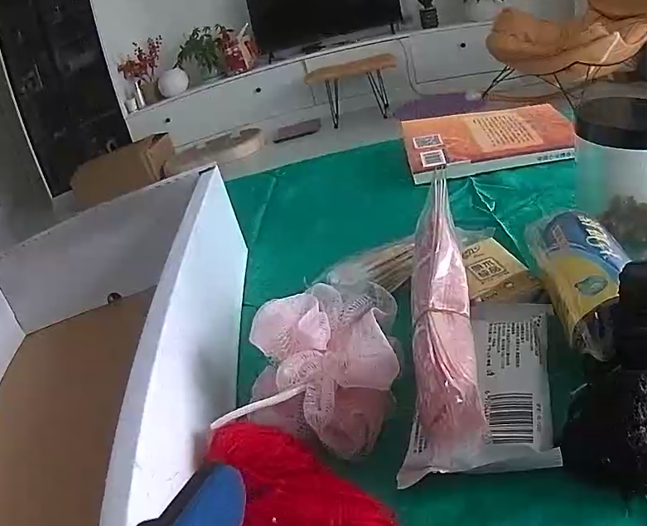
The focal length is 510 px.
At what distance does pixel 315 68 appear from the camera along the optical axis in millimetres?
2751

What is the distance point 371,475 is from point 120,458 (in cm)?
13.4

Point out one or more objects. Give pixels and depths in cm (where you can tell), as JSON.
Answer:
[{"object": "jar", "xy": [629, 180], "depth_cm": 29.6}, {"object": "red yarn", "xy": [310, 523], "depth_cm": 17.9}, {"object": "clear bag", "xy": [442, 345]}, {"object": "book", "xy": [492, 138], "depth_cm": 55.3}, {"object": "white box", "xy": [177, 345], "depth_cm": 26.9}, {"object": "pink mesh puff", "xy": [326, 362]}]

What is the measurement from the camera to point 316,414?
24.8cm

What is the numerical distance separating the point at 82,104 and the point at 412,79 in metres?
2.105

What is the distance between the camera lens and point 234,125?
9.664 feet

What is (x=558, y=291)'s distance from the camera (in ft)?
0.888

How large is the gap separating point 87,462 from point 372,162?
1.556ft

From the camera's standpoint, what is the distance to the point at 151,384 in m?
0.221

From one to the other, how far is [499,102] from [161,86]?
1.986m

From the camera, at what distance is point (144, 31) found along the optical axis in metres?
2.812

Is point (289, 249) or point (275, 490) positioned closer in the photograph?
point (275, 490)

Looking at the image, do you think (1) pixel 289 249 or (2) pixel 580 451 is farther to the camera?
(1) pixel 289 249

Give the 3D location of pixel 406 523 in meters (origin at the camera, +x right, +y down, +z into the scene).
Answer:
(0.036, 0.127, 0.223)

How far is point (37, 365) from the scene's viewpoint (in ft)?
1.518

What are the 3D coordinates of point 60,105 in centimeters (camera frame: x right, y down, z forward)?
(-180.6, -105.5, 297.5)

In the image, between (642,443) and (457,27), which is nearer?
(642,443)

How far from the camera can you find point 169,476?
202 millimetres
